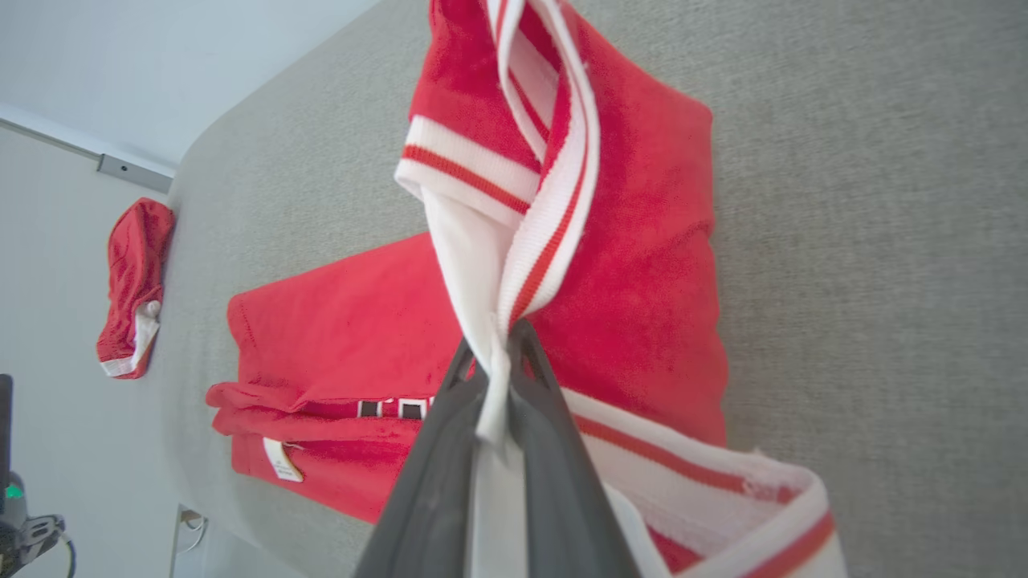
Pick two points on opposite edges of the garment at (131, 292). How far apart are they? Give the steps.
Physical size ≈ 20.5 cm
Edge pixels: (119, 378), (146, 198)
Size in the image = sqrt((146 - 119)^2 + (378 - 198)^2) = 182 px
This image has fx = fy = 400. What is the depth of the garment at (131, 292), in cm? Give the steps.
Distance from the camera = focal length * physical size / size in the image = 400 * 20.5 / 182 = 45.1 cm
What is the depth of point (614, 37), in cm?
17.6
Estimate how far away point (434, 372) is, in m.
0.183
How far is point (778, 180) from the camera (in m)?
0.132
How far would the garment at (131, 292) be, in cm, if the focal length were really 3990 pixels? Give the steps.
Distance from the camera = focal length * physical size / size in the image = 3990 * 20.5 / 182 = 449.4 cm
